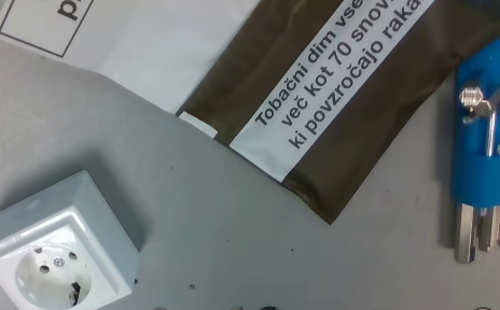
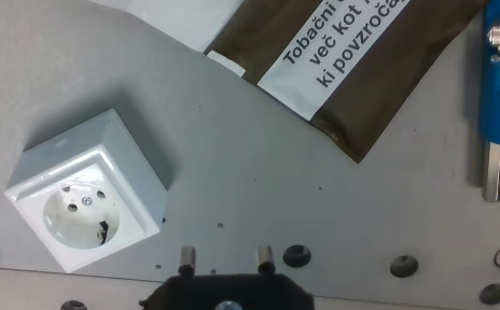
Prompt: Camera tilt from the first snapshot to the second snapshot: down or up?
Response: down

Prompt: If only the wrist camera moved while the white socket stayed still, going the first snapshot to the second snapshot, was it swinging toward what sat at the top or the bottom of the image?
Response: the bottom

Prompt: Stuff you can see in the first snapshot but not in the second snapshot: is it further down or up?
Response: up

